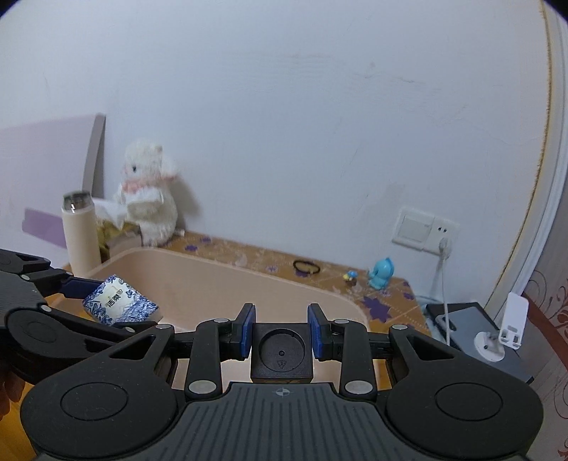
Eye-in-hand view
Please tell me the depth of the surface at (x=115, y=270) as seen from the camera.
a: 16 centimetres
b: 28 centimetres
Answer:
b
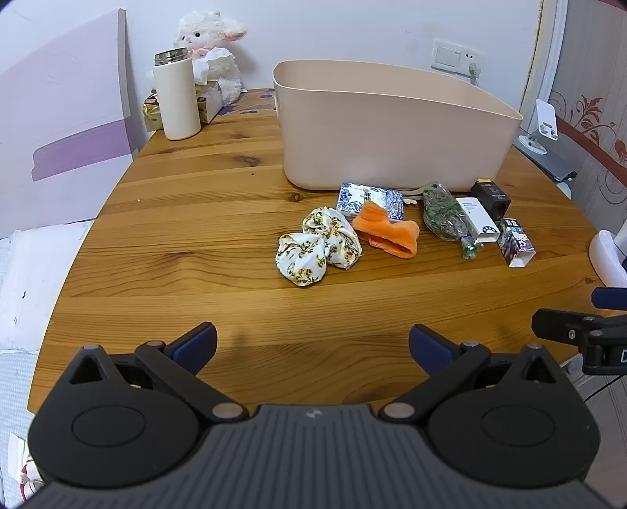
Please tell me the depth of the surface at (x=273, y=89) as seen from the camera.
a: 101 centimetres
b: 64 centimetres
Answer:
b
